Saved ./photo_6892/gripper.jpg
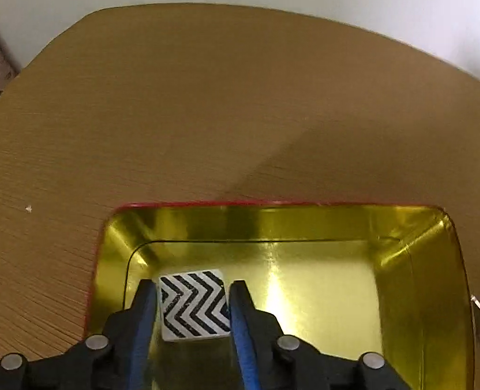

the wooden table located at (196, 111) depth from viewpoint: 213 mm
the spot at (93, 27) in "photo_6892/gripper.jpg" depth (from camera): 302 mm
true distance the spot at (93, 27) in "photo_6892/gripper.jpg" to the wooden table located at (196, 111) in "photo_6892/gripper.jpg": 244 mm
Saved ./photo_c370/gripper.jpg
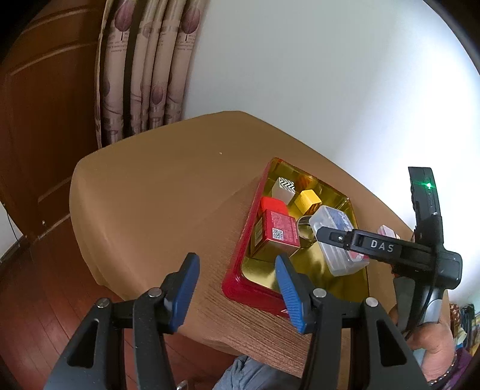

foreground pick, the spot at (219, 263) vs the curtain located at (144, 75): the spot at (219, 263)
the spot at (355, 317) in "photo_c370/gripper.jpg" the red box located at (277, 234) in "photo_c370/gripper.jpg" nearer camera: the spot at (355, 317) in "photo_c370/gripper.jpg"
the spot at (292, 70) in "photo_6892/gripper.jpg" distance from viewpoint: 235 mm
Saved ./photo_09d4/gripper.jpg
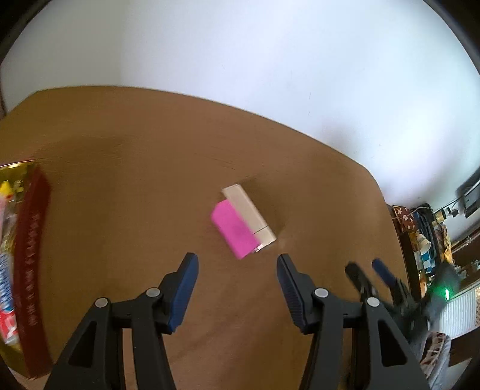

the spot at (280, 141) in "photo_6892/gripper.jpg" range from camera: 198 mm
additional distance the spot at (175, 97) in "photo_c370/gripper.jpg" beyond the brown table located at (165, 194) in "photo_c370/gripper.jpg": 432 mm
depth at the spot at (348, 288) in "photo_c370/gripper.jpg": 216 mm
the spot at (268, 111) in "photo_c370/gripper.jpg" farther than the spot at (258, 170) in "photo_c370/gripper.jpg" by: 208 mm
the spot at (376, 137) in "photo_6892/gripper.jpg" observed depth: 200 mm
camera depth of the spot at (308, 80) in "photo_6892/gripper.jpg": 229 mm
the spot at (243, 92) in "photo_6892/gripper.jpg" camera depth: 222 mm
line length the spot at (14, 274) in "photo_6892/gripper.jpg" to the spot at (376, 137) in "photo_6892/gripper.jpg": 279 mm
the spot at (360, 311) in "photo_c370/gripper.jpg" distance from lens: 62 mm
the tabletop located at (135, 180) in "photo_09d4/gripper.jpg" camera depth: 220 mm
